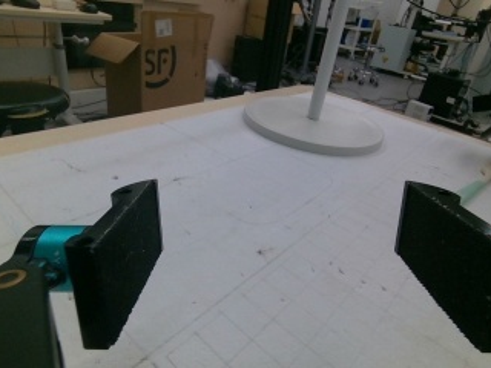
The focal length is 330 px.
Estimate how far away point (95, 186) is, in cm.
29.0
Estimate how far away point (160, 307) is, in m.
0.19
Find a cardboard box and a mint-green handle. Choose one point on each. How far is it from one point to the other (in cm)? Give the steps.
Cardboard box: pixel (155, 57), depth ≈ 170.4 cm
Mint-green handle: pixel (470, 190), depth ≈ 39.4 cm
Difference across the image ≈ 98.7 cm
Depth difference = 170.4 - 39.4 = 131.0 cm
Straight-line distance = sqrt(difference across the image^2 + depth difference^2) = sqrt(98.7^2 + 131.0^2) = 164.0 cm
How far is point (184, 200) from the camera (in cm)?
29.1
